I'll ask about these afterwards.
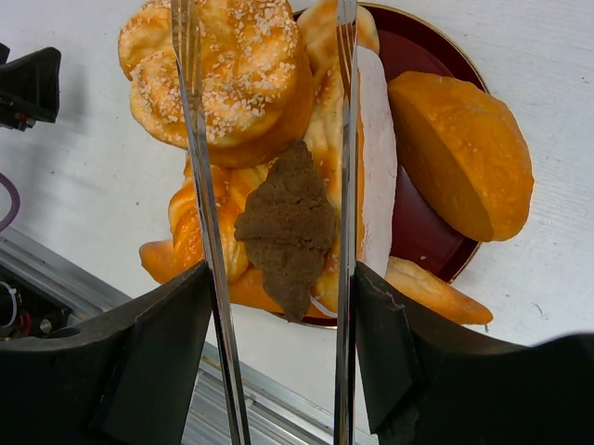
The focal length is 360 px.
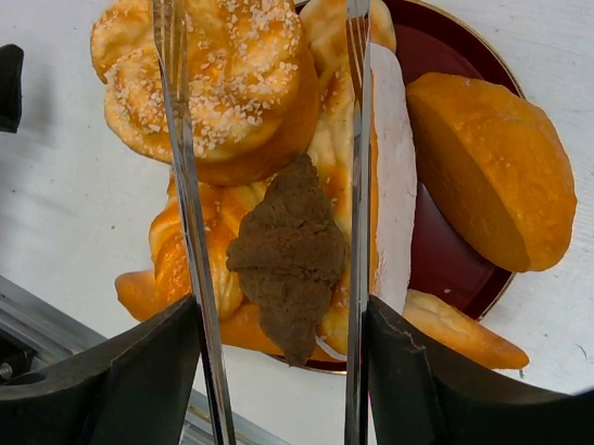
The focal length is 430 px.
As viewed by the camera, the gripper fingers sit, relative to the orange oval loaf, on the left.
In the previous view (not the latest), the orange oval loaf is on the right.
